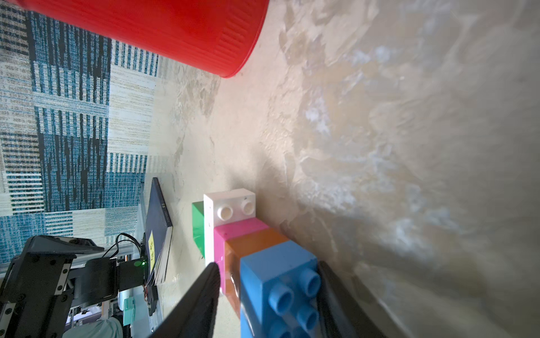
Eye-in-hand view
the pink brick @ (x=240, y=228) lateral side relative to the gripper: left
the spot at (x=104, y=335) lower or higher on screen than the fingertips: lower
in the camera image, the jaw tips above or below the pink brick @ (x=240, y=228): below
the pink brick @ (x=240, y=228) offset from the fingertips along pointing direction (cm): 2.7
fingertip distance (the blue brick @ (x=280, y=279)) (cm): 2.0
